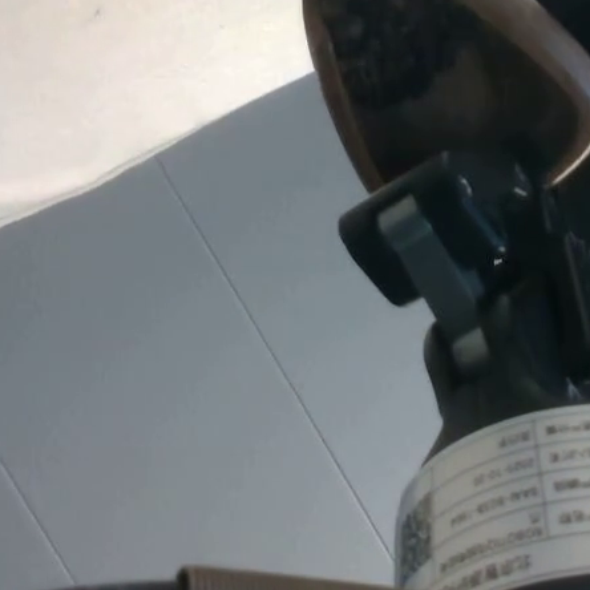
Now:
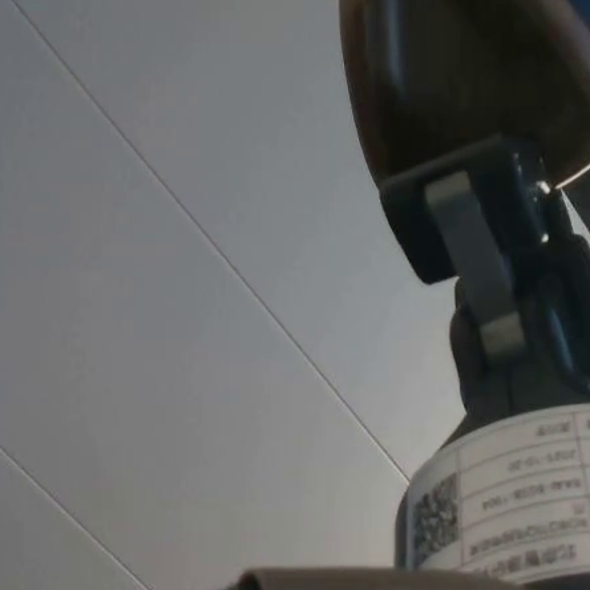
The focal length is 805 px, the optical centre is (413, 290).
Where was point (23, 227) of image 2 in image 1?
[165, 417]
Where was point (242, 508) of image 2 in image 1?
out of view
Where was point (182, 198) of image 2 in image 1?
[306, 403]
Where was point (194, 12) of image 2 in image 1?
[341, 246]
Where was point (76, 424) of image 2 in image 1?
out of view
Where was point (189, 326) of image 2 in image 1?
[293, 526]
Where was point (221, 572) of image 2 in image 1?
out of view
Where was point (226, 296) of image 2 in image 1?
[331, 501]
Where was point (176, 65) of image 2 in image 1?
[319, 288]
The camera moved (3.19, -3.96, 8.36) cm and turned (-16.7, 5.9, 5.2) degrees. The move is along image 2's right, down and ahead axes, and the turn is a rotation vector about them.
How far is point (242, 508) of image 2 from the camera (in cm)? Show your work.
In image 1: out of view, so can't triangulate
Depth by eye ~ 128.5 cm
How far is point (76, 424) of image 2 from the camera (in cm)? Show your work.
In image 1: out of view, so can't triangulate
Depth by eye ~ 117.7 cm
